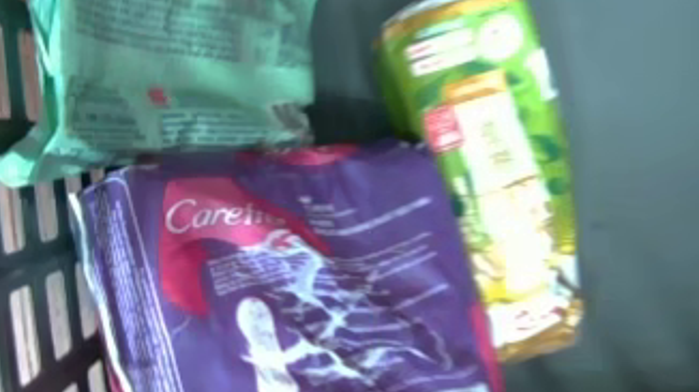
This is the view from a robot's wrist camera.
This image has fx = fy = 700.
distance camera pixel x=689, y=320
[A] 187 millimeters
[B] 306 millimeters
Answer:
[B] 306 millimeters
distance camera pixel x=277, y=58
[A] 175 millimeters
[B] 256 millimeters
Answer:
[B] 256 millimeters
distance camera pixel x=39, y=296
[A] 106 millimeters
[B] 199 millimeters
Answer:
[B] 199 millimeters
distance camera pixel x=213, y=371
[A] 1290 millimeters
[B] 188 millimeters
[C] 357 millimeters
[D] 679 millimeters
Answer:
[B] 188 millimeters
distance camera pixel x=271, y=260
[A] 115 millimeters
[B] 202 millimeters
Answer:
[B] 202 millimeters
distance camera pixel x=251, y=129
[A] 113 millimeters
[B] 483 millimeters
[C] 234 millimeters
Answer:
[C] 234 millimeters
